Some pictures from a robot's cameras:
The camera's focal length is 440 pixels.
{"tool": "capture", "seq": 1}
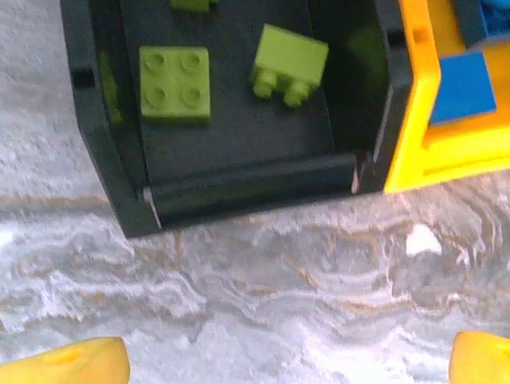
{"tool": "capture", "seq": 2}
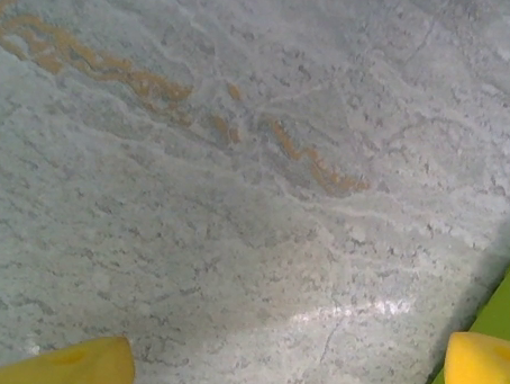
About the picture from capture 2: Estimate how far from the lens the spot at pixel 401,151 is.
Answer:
12.4cm
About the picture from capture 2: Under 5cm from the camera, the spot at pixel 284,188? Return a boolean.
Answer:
false
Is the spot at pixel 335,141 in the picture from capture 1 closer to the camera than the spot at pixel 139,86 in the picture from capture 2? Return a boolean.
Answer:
false
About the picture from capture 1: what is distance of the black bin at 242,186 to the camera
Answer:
18.8cm
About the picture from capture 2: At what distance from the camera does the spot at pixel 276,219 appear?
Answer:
11.9cm
